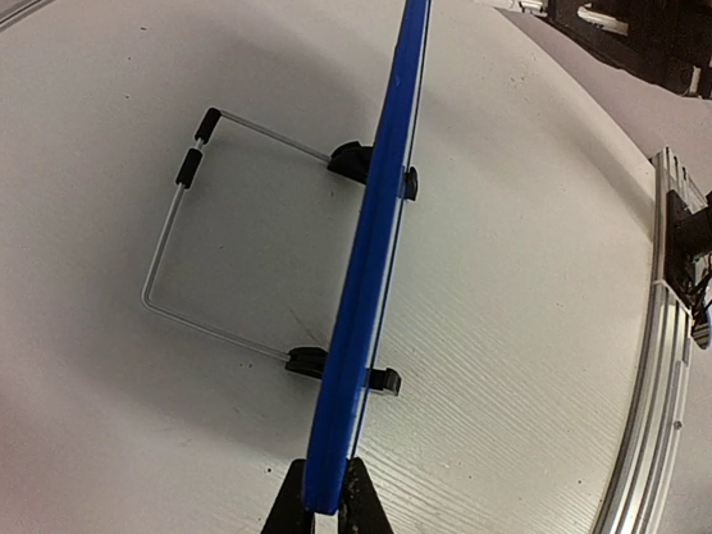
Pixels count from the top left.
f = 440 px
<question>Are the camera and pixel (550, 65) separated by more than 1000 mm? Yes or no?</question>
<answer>No.</answer>
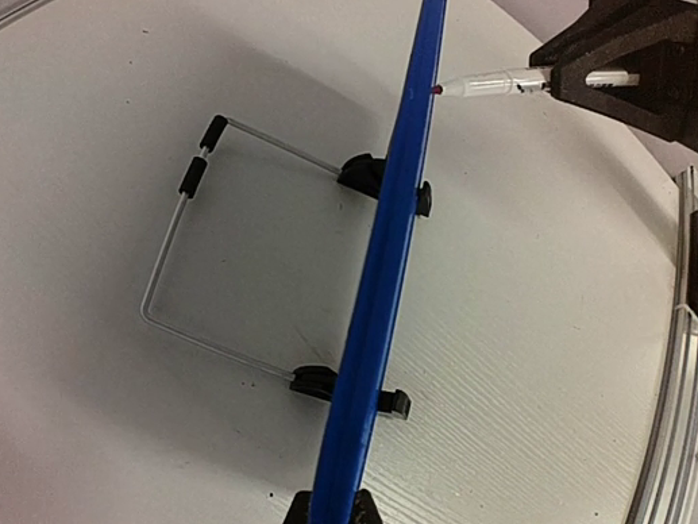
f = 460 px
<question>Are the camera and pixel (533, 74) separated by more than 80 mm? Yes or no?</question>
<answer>Yes.</answer>
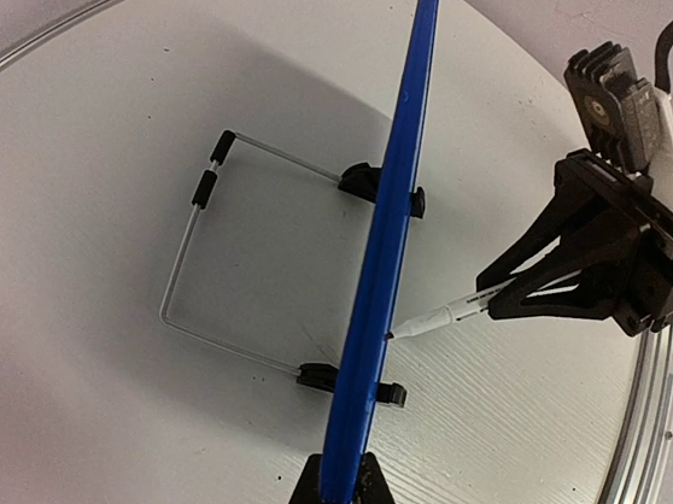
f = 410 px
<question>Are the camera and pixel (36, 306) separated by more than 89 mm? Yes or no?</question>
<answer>Yes.</answer>
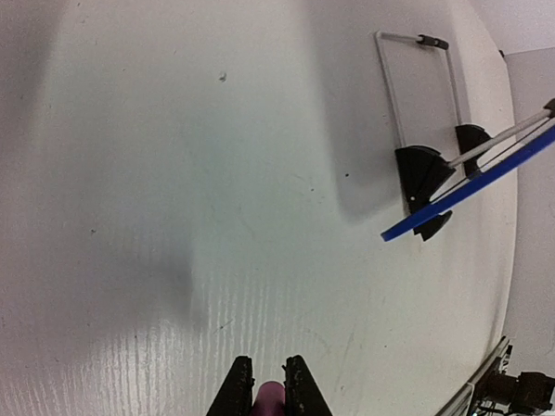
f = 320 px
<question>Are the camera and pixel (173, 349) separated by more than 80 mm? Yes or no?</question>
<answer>Yes.</answer>
